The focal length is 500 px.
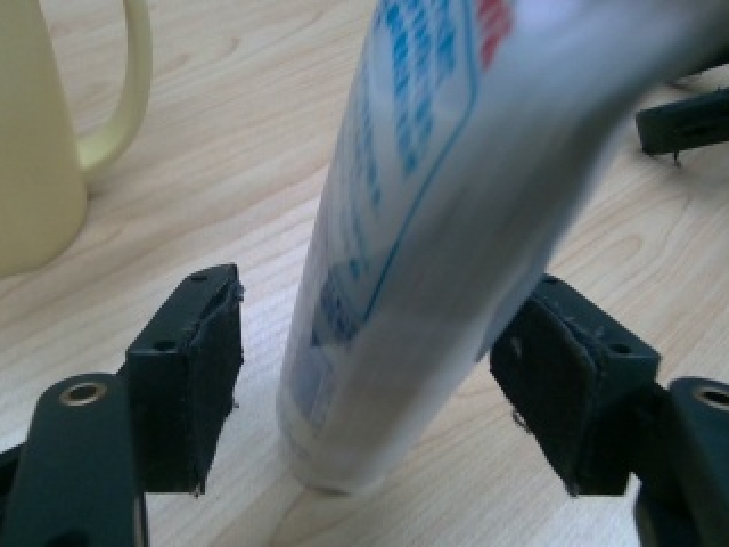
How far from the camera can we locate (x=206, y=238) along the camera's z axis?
0.195 meters

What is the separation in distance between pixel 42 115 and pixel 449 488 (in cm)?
17.0

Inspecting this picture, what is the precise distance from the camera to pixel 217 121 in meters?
0.237

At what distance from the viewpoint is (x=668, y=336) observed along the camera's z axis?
0.677 ft

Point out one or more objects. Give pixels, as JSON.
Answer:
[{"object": "tube", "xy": [408, 229]}]

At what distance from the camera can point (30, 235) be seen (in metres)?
0.161

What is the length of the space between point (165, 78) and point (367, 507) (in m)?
0.227

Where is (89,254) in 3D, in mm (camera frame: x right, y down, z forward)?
(-106, -7, 182)

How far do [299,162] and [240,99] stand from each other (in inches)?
2.18

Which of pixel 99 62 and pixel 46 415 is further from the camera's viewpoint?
pixel 99 62

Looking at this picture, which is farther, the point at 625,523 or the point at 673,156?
the point at 673,156

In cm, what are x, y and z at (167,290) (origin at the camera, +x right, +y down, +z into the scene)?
(-7.4, 0.6, 17.9)

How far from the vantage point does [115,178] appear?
206 mm

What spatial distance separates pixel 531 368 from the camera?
0.295 feet

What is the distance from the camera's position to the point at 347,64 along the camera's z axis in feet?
0.925

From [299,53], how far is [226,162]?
0.100m

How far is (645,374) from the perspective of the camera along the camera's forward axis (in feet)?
0.239

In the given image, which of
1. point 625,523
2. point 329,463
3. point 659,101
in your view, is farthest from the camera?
point 659,101
